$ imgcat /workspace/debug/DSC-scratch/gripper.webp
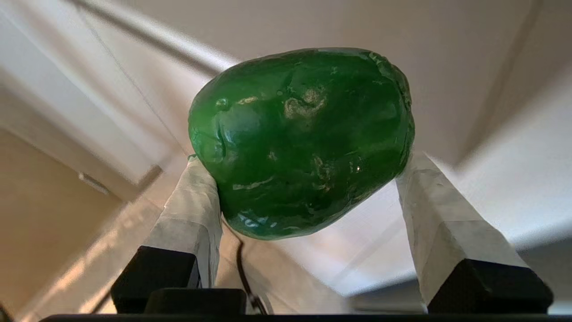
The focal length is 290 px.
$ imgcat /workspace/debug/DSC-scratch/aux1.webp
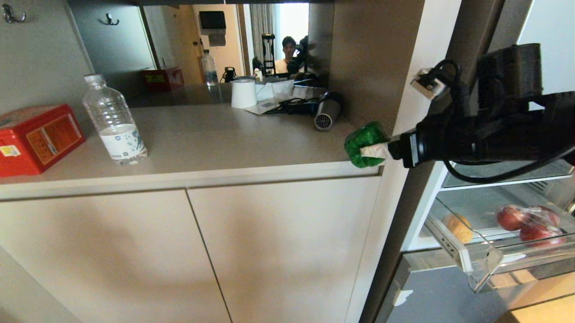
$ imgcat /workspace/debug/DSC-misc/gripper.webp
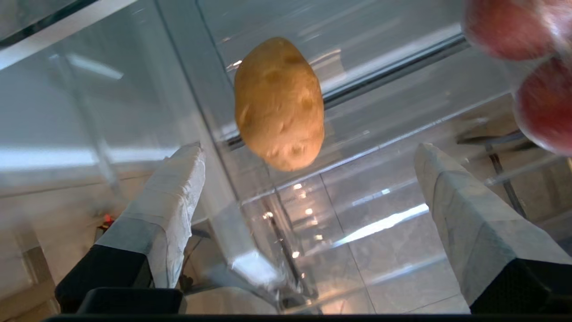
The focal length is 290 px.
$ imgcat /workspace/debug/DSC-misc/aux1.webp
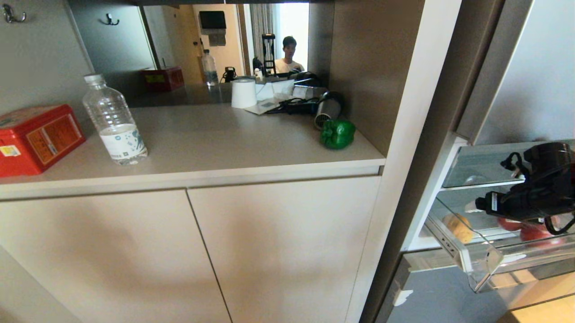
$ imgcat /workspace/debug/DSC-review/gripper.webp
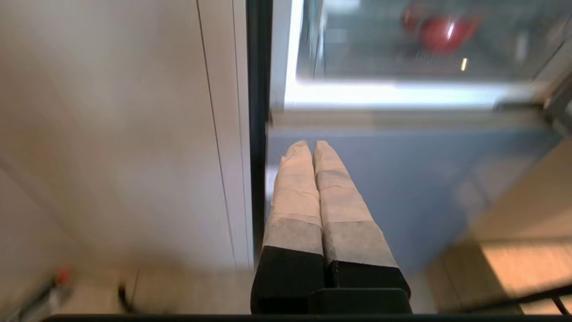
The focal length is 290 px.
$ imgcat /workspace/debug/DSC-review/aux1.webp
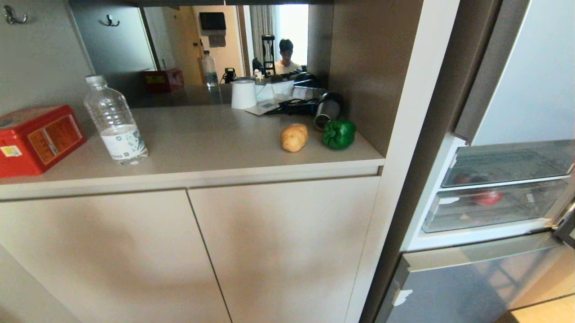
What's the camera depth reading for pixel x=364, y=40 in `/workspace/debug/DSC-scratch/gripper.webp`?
25.1 cm
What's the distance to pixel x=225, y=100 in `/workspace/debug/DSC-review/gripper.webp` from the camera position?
56.2 cm
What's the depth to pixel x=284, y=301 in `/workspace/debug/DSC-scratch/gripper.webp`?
117.9 cm
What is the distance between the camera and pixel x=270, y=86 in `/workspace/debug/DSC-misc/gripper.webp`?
18.3 cm
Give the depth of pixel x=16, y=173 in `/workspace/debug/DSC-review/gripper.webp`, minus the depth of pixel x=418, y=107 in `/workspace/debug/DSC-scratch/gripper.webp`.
40.5 cm
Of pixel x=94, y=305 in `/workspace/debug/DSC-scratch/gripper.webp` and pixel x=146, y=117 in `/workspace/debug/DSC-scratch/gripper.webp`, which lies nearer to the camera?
pixel x=146, y=117 in `/workspace/debug/DSC-scratch/gripper.webp`
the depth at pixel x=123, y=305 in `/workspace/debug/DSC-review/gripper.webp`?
101.9 cm
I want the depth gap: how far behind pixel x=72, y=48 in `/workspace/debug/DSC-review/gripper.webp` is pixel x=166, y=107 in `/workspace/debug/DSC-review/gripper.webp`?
10.4 cm
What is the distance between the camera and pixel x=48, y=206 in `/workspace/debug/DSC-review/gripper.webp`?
71.9 cm
